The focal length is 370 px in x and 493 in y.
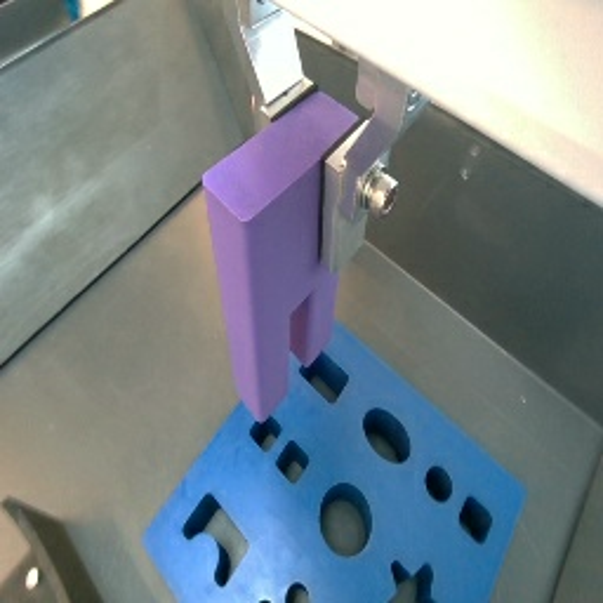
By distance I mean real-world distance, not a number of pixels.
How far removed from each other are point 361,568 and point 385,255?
0.286 meters

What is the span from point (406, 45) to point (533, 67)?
0.074ft

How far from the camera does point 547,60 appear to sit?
0.060 metres

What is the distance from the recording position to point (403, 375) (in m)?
0.406

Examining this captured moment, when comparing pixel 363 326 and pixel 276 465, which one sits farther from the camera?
pixel 363 326

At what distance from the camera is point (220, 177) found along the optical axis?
0.384 feet

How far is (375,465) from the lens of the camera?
1.046ft

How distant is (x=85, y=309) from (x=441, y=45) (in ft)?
1.605

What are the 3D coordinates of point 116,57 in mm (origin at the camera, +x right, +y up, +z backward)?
(-218, 224, -446)

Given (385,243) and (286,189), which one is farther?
(385,243)

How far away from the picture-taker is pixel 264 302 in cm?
13.5

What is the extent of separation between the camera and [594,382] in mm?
358

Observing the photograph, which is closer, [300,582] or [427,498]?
[300,582]

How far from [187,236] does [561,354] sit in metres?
0.453

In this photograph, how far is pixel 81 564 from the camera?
333 millimetres

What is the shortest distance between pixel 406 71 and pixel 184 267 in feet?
1.452

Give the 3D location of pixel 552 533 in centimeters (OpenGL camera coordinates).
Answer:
(23.8, -16.1, -33.6)

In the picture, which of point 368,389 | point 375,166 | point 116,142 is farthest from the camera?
point 116,142

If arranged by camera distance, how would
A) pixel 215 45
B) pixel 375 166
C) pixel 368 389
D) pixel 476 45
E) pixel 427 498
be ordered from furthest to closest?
pixel 215 45 → pixel 368 389 → pixel 427 498 → pixel 375 166 → pixel 476 45

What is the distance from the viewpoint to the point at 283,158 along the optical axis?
0.119 m

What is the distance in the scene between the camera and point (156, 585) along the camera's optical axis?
32.9cm

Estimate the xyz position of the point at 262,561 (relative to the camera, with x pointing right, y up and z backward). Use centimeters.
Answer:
(-2.6, -15.6, -29.0)

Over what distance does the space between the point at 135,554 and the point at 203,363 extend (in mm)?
155
